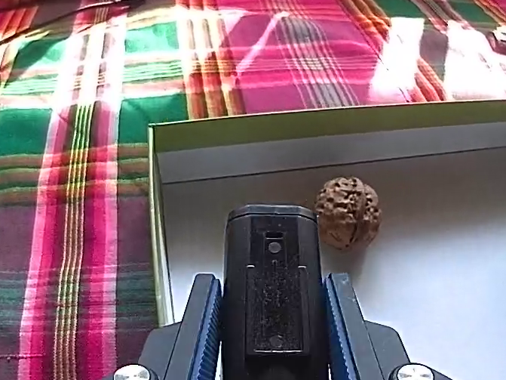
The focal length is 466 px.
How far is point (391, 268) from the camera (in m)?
0.182
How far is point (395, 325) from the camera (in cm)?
16.5
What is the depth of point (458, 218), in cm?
20.2
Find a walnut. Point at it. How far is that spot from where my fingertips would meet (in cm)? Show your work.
Where the fingertips would meet: at (270, 291), depth ≈ 13.1 cm
Walnut: at (348, 213), depth ≈ 17.3 cm
Ahead = object depth − fingertip depth = 17.3 − 13.1 = 4.2 cm
Right of the fingertips ≈ 2.9 cm
Down from the fingertips ≈ -1.8 cm
Straight-line distance = √(ahead² + right² + down²) = √(4.2² + 2.9² + (-1.8)²) = 5.4 cm
